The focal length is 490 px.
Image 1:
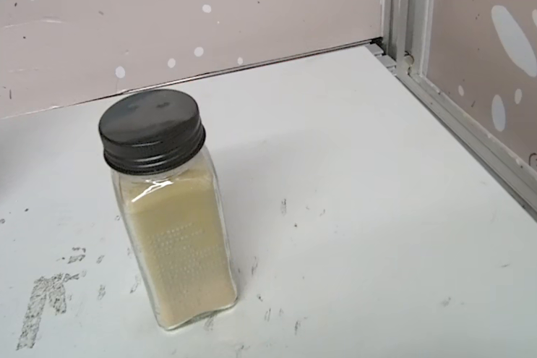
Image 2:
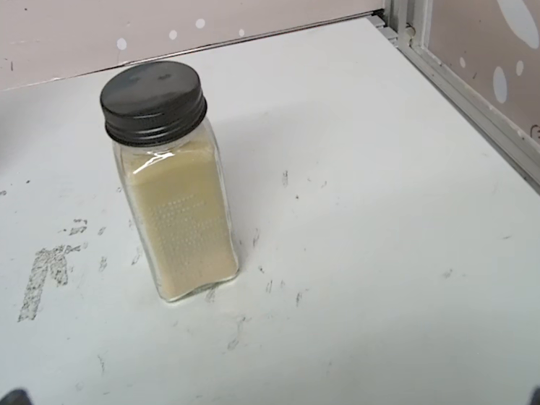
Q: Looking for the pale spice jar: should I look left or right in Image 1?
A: left
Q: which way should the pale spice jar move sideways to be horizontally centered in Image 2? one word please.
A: right
